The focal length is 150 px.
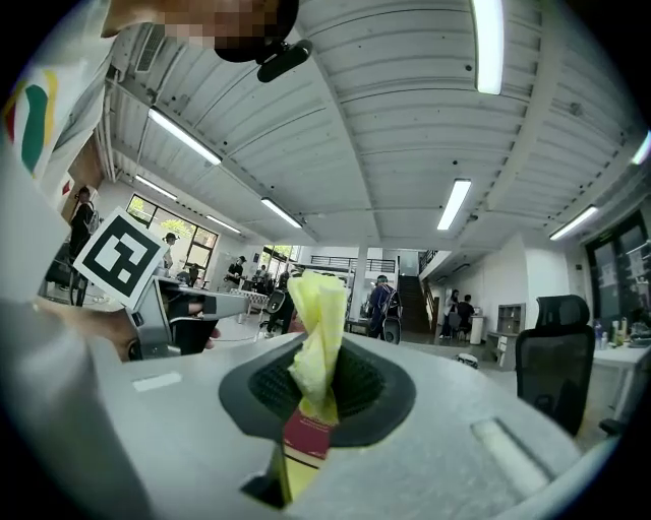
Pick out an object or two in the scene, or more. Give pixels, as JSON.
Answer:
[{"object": "book", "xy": [303, 436]}, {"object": "cloth", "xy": [316, 316]}]

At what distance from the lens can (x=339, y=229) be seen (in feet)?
12.741

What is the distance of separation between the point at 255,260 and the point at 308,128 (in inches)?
184.05

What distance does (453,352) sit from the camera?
2.385m

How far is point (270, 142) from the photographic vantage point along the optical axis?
5.562 ft

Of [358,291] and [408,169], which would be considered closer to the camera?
[408,169]

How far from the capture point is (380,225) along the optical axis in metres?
3.338

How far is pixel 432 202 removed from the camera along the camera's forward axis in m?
2.166

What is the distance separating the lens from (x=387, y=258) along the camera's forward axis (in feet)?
17.585

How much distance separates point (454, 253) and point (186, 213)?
7.920 meters

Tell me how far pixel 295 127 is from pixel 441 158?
1779mm

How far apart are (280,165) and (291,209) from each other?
1.329 meters

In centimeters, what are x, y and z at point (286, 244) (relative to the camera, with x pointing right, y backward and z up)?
(-117.1, -476.7, 38.6)

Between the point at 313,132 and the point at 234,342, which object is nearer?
the point at 313,132

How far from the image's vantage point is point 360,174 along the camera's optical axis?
71.30 inches

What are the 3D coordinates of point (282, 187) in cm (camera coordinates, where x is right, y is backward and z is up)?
(-75.4, -263.2, 127.3)

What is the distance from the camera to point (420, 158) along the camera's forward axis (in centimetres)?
150.5

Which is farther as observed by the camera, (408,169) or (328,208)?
(328,208)
